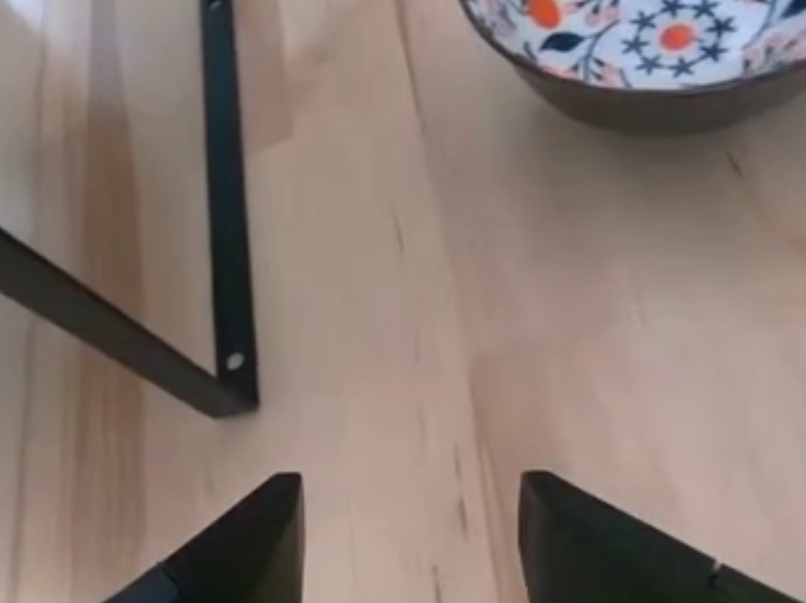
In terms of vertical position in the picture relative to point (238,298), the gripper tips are further down.
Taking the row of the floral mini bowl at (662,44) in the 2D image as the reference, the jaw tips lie below it.
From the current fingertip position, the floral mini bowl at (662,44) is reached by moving 85 millimetres to the right, 75 millimetres up and 153 millimetres forward.
